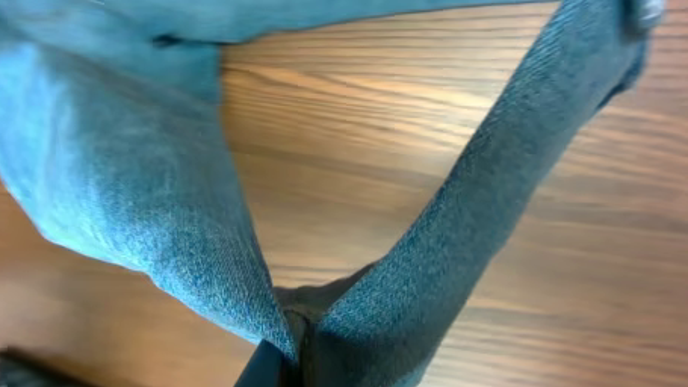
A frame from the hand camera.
Prompt: Is the spot at (590, 263) or is the spot at (248, 145) the farther one from the camera? Reply in plain English.
Response: Depth comparison of the spot at (590, 263) and the spot at (248, 145): the farther is the spot at (248, 145).

Prompt: What is the distance between the camera and the spot at (136, 2)? (in millimeters) Reply in plain English.
Response: Seen from the camera, the spot at (136, 2) lies at a depth of 463 millimeters.

Prompt: Camera distance of the spot at (557, 298)? (in millimeters) Reply in plain English.
Response: The distance from the camera to the spot at (557, 298) is 401 millimeters.

Prompt: Tell me the distance from the viewpoint to the spot at (478, 100). (in millimeters) Reply in plain English.
Response: The spot at (478, 100) sits 402 millimeters from the camera.

Prompt: Need depth of the spot at (297, 2) from the camera. (in millimeters) Reply in plain English.
Response: The spot at (297, 2) lies at roughly 432 millimeters from the camera.

Prompt: From where this photo was taken, how far away is the spot at (191, 80)? (in millimeters) Reply in plain English.
Response: The range from the camera to the spot at (191, 80) is 458 millimeters.

